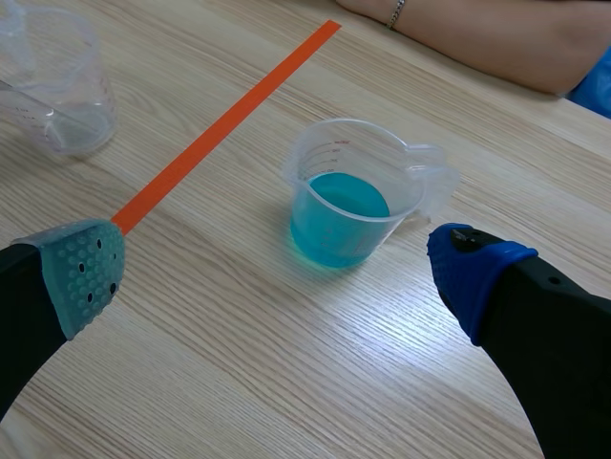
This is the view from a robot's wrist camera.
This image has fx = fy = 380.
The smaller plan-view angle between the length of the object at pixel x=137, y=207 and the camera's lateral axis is 58°.
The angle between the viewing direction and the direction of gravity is 29°.
